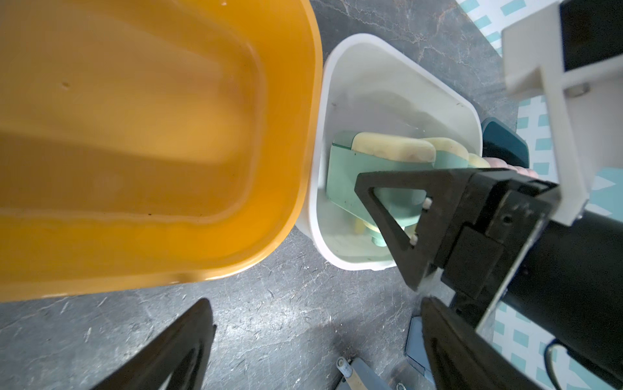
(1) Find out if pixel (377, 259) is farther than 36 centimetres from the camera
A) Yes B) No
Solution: B
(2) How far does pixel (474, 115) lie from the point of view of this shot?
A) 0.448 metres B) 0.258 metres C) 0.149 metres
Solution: B
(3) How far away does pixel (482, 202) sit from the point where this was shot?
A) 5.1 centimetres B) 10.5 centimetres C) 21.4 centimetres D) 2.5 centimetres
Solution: B
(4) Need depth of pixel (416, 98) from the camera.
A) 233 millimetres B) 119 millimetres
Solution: A
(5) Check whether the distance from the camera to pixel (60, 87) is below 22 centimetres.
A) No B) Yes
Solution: B
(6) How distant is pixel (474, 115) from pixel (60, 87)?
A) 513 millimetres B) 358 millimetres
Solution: B
